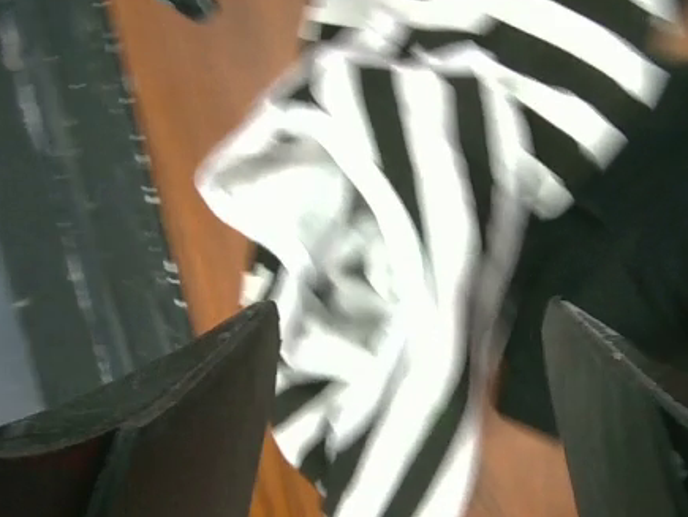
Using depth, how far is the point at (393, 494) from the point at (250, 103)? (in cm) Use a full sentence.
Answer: The actual distance between the point at (393, 494) and the point at (250, 103) is close to 22.8 cm.
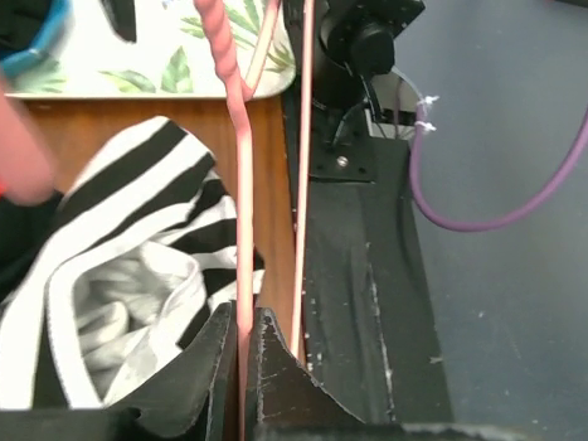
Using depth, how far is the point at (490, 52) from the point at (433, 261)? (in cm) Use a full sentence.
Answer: The actual distance between the point at (490, 52) and the point at (433, 261) is close to 30.0 cm.
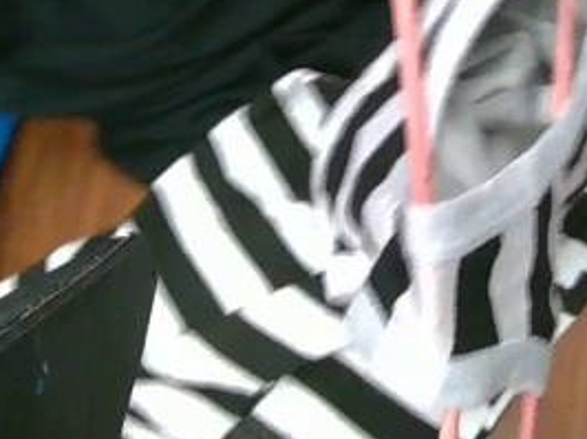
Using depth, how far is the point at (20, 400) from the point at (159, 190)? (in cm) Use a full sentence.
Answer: The actual distance between the point at (20, 400) and the point at (159, 190) is close to 29.6 cm.
